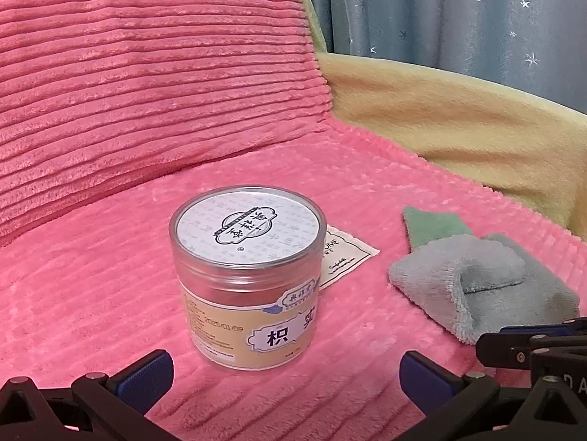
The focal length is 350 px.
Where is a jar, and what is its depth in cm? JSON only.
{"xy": [247, 277], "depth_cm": 16.4}
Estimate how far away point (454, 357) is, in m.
0.22
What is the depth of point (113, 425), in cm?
6.9
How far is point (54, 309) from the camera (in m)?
0.24
